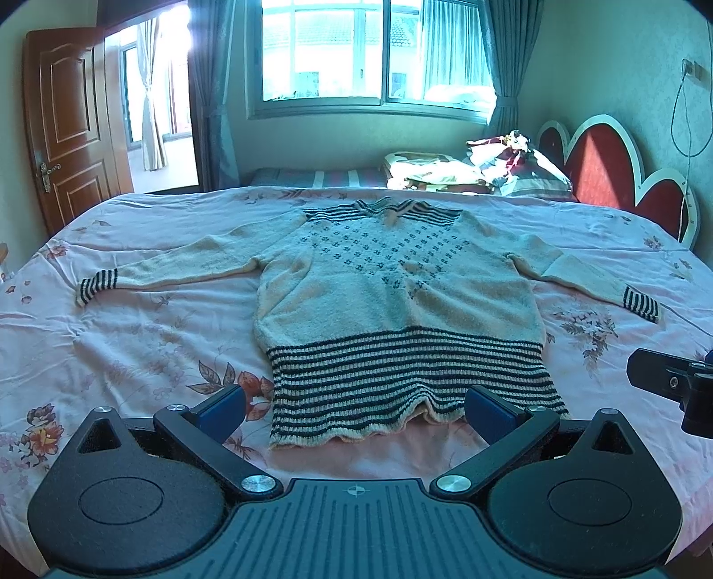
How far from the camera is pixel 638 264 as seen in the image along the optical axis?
1.846 ft

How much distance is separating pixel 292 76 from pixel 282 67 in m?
0.101

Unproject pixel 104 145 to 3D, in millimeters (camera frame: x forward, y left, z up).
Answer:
(1717, 1873, 1203)

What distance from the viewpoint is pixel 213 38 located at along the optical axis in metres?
1.369

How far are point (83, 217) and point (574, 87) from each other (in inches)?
101.54

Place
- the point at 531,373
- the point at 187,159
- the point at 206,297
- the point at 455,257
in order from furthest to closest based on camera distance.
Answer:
1. the point at 187,159
2. the point at 455,257
3. the point at 206,297
4. the point at 531,373

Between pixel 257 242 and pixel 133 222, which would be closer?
pixel 257 242

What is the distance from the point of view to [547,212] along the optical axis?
75.6 cm

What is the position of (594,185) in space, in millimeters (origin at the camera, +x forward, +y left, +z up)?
(1458, -1356, 699)

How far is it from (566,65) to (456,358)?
7.889 ft

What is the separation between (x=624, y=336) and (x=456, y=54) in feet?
7.500

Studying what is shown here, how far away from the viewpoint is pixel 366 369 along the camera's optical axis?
33.5 centimetres

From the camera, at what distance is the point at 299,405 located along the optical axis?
29.3 cm

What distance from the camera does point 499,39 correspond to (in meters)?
1.501

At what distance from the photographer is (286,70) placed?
5.932 ft

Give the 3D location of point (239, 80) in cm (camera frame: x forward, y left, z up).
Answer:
(168.2, 75.6, 146.1)

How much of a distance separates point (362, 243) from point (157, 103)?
4.017 metres

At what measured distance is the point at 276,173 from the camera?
1.967 metres

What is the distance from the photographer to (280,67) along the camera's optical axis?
1.790 meters

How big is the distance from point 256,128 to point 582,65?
2196mm

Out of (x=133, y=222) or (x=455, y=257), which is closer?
(x=455, y=257)

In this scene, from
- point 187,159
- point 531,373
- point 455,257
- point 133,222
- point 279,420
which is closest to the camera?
point 279,420

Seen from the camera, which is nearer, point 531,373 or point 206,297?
point 531,373
